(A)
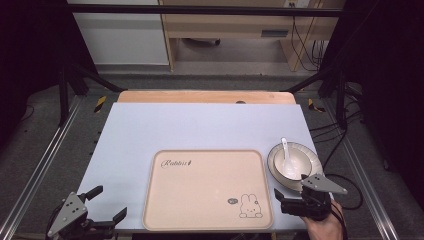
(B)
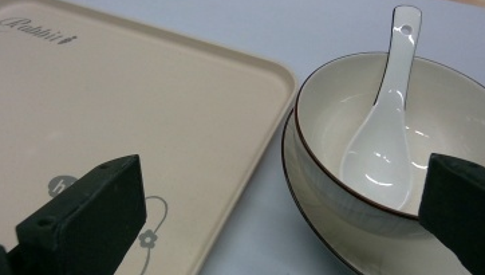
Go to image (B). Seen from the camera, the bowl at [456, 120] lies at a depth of 6.7 in.
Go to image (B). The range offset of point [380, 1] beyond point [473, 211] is 11.5 in.
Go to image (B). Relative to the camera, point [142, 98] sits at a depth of 10.2 in.
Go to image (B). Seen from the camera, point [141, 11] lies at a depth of 14.0 in.
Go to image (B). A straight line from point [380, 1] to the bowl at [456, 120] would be 10.0 in long.
